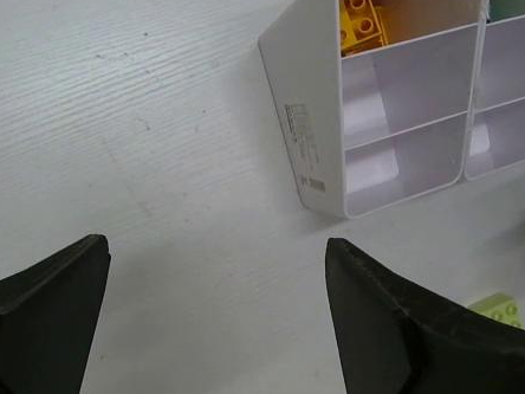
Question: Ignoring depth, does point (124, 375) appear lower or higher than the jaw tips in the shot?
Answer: lower

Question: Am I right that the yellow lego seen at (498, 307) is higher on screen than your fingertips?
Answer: no

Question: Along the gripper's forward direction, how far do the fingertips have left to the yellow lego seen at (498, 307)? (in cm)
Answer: approx. 10.0 cm

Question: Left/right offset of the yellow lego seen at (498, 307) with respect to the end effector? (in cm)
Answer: right by 23.8 cm

